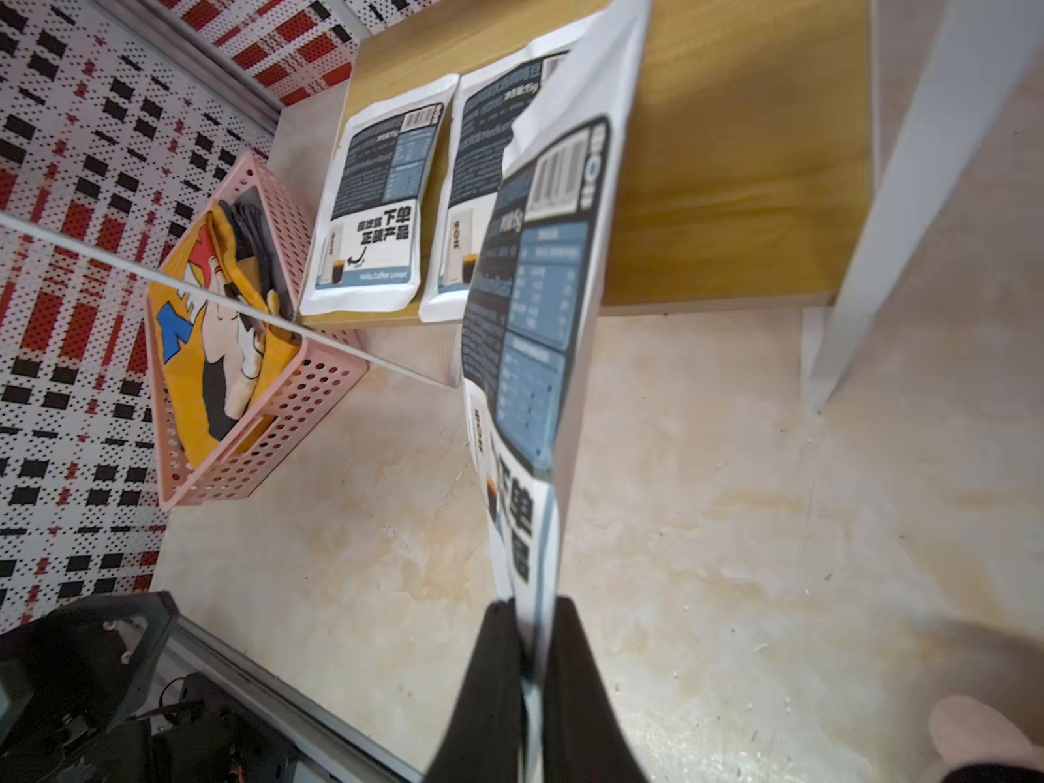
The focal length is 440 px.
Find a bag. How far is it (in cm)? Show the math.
Pixel: (363, 265)
Opposite edges: (356, 311), (396, 97)
Size in pixels = sqrt((396 - 356)**2 + (311 - 97)**2) = 218 px
True size ~ 12.6 cm
Depth = focal length * true size / size in pixels = 440 * 12.6 / 218 = 25.4 cm
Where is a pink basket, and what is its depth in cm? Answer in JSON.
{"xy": [320, 376], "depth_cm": 44.4}
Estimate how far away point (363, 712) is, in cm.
38.3
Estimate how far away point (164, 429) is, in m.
0.51
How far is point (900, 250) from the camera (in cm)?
10.9
